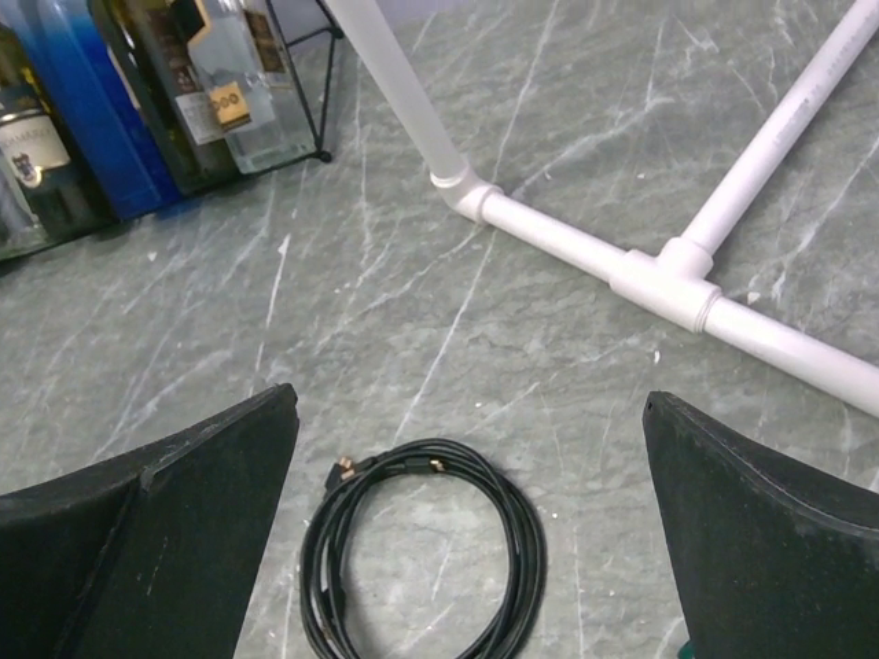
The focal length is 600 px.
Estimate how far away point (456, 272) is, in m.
0.488
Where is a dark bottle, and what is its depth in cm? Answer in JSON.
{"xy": [61, 188], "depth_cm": 61.4}
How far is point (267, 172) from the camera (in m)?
0.607
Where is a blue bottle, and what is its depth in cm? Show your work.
Location: (96, 109)
Edges: (62, 115), (121, 80)
Size in the image = √((121 − 62)² + (115 − 80)²) = 69 px
Actual size ≈ 6.8 cm
Distance = focal length × actual size ÷ size in the image = 600 × 6.8 ÷ 69 = 59.1 cm
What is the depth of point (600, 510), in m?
0.372
